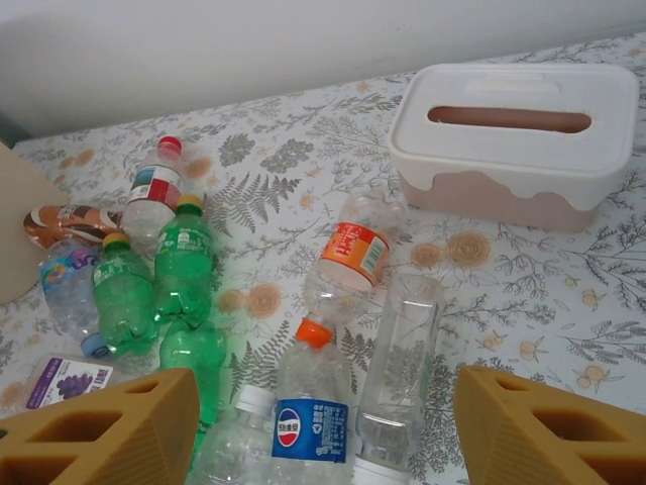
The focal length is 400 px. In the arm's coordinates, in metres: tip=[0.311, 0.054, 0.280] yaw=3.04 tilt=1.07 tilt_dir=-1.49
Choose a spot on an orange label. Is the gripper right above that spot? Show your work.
Orange label: at (355, 247)
Spot straight below the gripper: (432, 465)
Error right in the image ~ -0.037 m
Error up in the image ~ 0.169 m
Image right, in the arm's axes = (cos(yaw), sin(yaw)) = (cos(3.04), sin(3.04)) = (-0.995, 0.101)
Image up, in the arm's axes = (-sin(yaw), cos(yaw)) = (-0.101, -0.995)
Move = error right * image right + error up * image up = -0.037 * (-0.995, 0.101) + 0.169 * (-0.101, -0.995) = (0.020, -0.172) m
Goal = tip + move = (0.311, 0.054) + (0.020, -0.172) = (0.331, -0.118) m
Length of the move = sqrt(0.020**2 + (-0.172)**2) = 0.173 m
Lined up (within 0.02 m)? 0.173 >= 0.02, so no
